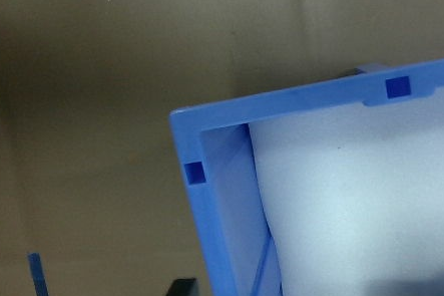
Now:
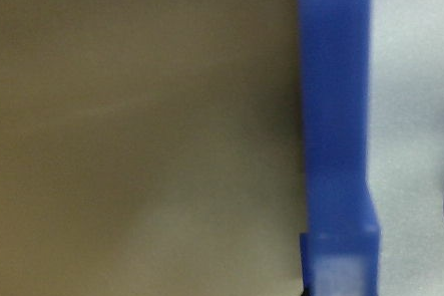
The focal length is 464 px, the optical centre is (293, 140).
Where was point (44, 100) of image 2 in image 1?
[142, 243]
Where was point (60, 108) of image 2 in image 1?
[151, 249]
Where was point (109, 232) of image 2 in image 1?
out of view
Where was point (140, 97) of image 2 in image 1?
hidden
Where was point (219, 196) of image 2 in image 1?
out of view
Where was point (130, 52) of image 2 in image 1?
hidden
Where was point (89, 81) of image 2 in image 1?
[174, 235]
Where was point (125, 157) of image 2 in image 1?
hidden
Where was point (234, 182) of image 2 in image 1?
out of view
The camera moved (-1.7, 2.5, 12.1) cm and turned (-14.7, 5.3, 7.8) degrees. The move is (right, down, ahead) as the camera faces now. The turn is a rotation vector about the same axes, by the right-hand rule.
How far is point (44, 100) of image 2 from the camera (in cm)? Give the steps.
Same point in image 1: (142, 243)
Lens distortion: small
Without the rotation = (142, 243) rotated by (14.7, -5.3, -7.8) degrees = (106, 146)
Shift in x = 106 - 44 = 62 px
Pixels from centre = 106 - 293 = -187 px
Depth = (focal length * move right - pixels from centre * move ahead) / shift = (464 * (-1.7) - (-187) * 12.1) / 62 = (-788.8 - (-2262.7)) / 62 = 1473.9 / 62 = 23.8 cm
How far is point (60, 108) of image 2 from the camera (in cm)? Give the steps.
Same point in image 1: (151, 249)
Lens distortion: small
Without the rotation = (151, 249) rotated by (14.7, -5.3, -7.8) degrees = (116, 151)
Shift in x = 116 - 60 = 56 px
Pixels from centre = 116 - 293 = -177 px
Depth = (focal length * move right - pixels from centre * move ahead) / shift = (464 * (-1.7) - (-177) * 12.1) / 56 = (-788.8 - (-2141.7)) / 56 = 1352.9 / 56 = 24.2 cm
